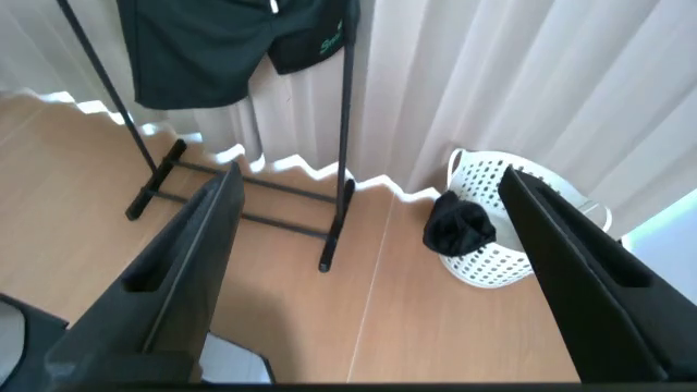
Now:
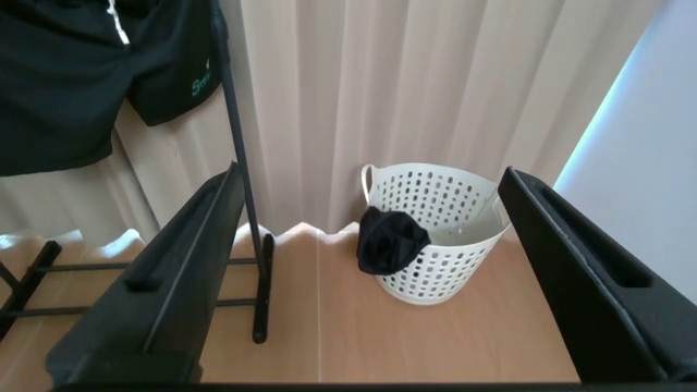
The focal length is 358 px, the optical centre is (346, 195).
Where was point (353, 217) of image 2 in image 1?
[433, 183]
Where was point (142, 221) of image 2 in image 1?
[248, 142]
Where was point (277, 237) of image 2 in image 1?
[358, 184]
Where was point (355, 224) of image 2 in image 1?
[433, 191]
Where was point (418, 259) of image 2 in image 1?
[479, 251]
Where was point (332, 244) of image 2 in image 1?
[406, 203]
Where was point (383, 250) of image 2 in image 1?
[450, 233]
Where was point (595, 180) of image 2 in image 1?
out of view
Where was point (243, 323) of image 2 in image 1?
[313, 253]
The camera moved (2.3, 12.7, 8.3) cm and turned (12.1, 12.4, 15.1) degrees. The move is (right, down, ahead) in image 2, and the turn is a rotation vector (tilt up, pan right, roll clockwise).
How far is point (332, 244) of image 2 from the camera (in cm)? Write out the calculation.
Match in image 1: (406, 203)
Lens distortion: small
With the camera's turn undone = (406, 203) rotated by (-12.1, -12.4, -15.1) degrees = (339, 273)
Disparity in y = 273 - 244 = 29 px
Pixels from centre = 273 - 195 = 78 px
Depth = (focal length * move down - pixels from centre * move ahead) / disparity = (358 * 12.7 - 78 * 8.3) / 29 = (4546.6 - 647.4) / 29 = 3899.2 / 29 = 134.5 cm
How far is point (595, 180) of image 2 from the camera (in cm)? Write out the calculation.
Match in image 1: out of view, so can't triangulate
Depth: about 108.5 cm
